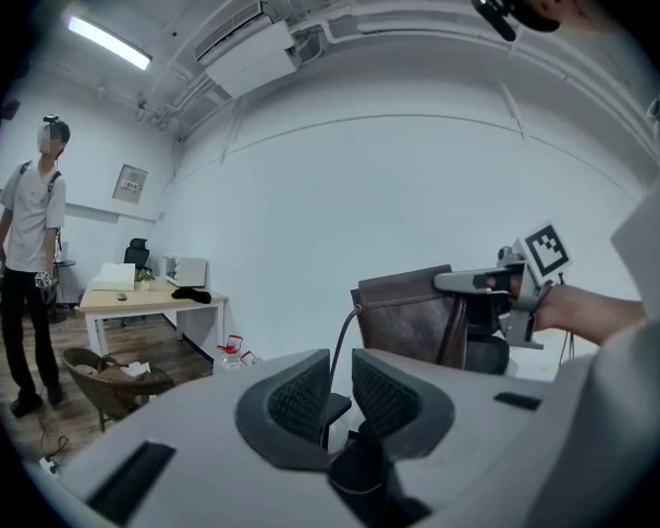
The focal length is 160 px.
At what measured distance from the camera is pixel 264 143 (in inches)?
48.05

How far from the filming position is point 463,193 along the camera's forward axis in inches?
26.26

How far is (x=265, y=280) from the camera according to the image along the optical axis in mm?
1067

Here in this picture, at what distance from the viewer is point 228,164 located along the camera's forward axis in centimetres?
139.0

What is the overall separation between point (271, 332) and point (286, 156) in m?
1.277

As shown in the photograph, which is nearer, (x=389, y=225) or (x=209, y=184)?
(x=389, y=225)

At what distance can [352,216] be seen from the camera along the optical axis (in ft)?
2.880

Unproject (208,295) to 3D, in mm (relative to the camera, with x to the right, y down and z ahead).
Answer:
(-892, 230, 1047)

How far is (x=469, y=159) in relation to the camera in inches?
25.64

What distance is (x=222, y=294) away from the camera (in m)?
1.235

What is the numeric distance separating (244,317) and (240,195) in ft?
3.261

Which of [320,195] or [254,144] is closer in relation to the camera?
[320,195]

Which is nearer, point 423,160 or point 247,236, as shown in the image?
point 423,160

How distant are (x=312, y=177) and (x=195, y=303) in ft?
3.847

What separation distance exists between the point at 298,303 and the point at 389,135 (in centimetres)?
117.8

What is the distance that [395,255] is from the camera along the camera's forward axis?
0.780m

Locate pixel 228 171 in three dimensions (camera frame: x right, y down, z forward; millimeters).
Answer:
(-1019, -919, 1371)
